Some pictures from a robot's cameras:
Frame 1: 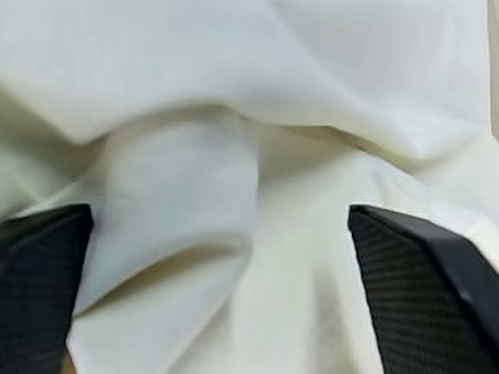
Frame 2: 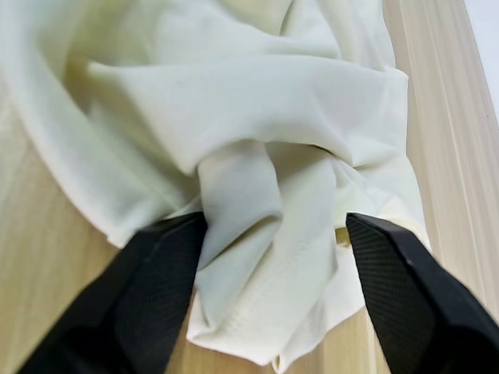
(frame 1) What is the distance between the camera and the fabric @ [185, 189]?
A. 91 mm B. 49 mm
A
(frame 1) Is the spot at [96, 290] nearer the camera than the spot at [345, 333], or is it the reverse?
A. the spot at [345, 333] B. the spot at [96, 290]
B
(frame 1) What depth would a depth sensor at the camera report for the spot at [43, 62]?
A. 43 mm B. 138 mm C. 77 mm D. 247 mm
C
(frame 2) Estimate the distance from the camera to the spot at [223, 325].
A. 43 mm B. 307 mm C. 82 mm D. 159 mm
C
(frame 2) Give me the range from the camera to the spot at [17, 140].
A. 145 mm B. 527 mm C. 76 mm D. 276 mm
C
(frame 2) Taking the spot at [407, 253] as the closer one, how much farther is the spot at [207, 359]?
24 mm
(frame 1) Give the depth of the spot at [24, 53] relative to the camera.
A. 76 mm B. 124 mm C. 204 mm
A
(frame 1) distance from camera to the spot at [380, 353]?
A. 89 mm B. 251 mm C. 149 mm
A
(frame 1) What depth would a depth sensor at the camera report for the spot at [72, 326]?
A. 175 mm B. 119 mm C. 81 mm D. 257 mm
C
